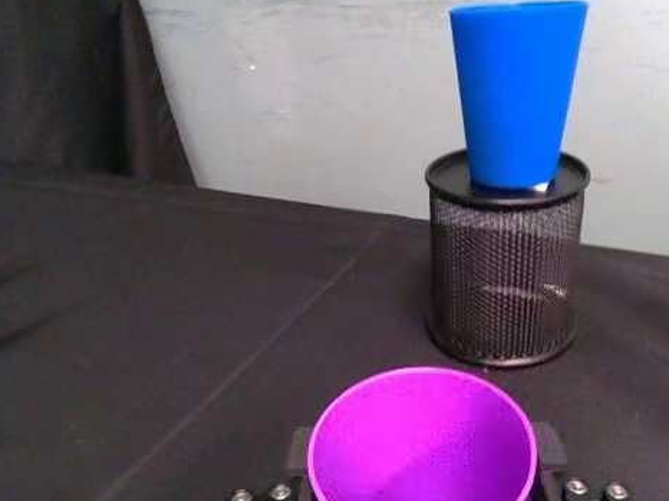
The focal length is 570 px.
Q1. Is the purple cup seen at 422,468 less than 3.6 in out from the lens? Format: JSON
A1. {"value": false}

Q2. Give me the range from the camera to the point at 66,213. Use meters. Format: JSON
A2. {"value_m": 0.580}

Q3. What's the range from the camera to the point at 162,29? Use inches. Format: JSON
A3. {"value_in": 36.8}

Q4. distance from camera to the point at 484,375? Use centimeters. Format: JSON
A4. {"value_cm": 29.8}

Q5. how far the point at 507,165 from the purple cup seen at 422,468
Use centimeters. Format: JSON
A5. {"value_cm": 16.0}

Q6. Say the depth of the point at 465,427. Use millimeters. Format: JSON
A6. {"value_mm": 159}

